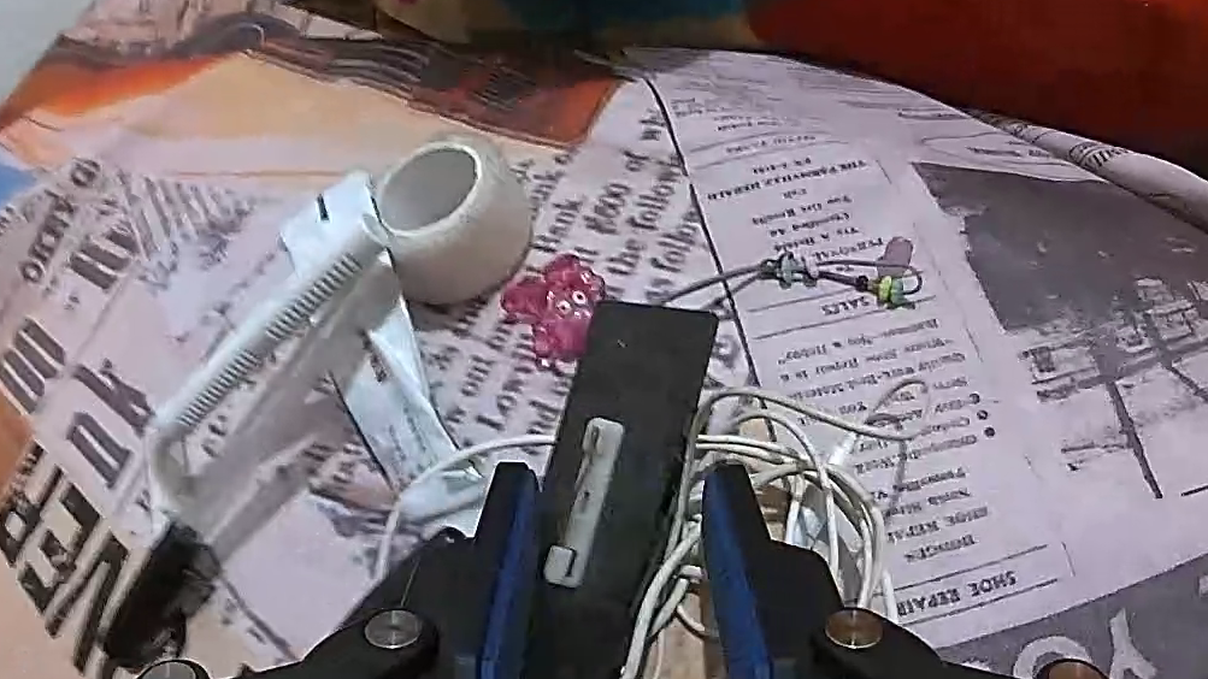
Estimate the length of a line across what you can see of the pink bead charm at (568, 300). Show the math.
Physical span ≈ 2.0 cm
Edge pixels: (531, 331), (598, 276)
Apparent span = √((598 − 531)² + (331 − 276)²) = 87 px
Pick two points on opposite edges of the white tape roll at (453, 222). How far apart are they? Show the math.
Physical span ≈ 4.1 cm
Edge pixels: (427, 143), (487, 296)
Apparent span = √((487 − 427)² + (296 − 143)²) = 164 px
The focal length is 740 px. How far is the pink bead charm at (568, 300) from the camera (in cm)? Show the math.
Distance = focal length × physical span / apparent span = 740 × 2.0 / 87 = 17.0 cm
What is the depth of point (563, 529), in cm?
11.9
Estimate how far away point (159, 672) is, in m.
0.064
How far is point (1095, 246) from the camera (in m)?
0.145
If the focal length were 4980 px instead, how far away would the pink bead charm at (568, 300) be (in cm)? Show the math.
Distance = focal length × physical span / apparent span = 4980 × 2.0 / 87 = 114.5 cm
